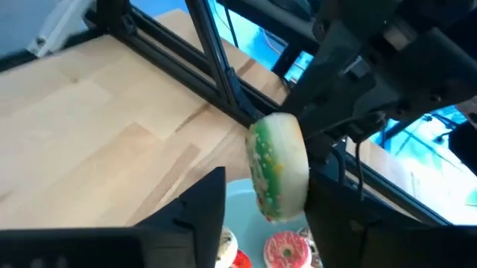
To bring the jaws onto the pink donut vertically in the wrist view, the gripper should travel 0.15 m down.
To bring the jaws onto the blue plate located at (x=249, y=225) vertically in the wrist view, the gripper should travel 0.14 m down.
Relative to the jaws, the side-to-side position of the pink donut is 0.04 m to the right.
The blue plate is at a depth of 0.28 m.
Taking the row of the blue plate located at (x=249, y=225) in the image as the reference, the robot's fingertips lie above it.
